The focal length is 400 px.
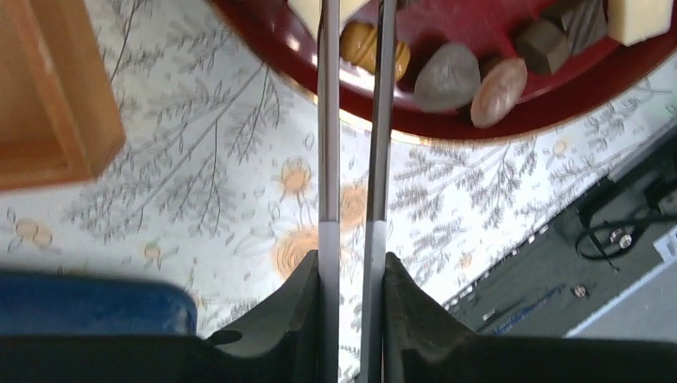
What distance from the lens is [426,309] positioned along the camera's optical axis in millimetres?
88

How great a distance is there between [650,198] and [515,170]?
111 mm

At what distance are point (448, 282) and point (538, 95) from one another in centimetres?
13.7

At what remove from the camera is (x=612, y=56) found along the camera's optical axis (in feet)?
0.72

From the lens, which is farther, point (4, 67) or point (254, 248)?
point (254, 248)

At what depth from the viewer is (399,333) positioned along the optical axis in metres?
0.08

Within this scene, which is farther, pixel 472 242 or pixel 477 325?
pixel 477 325

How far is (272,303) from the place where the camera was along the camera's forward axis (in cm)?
9.4

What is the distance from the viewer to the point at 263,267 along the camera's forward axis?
24.6cm

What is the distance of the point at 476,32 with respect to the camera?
0.663 feet

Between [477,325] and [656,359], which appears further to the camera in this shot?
[477,325]

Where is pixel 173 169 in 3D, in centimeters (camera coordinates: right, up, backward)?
(-8.4, 1.1, -20.9)

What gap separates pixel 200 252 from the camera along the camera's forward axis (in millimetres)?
233

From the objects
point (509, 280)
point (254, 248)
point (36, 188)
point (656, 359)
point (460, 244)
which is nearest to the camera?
point (656, 359)

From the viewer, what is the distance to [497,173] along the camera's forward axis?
9.80 inches

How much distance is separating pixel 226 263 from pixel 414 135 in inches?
5.18

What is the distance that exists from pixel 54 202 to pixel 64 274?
0.04 metres

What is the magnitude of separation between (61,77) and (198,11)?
0.209ft

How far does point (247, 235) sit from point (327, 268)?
127 millimetres

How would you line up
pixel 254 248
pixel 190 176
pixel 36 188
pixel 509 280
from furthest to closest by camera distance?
1. pixel 509 280
2. pixel 254 248
3. pixel 190 176
4. pixel 36 188

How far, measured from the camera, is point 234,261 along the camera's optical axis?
241mm

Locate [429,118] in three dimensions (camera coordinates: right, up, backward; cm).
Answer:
(4.7, 3.7, -20.4)

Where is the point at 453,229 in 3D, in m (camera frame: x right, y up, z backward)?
(0.076, -0.025, -0.262)
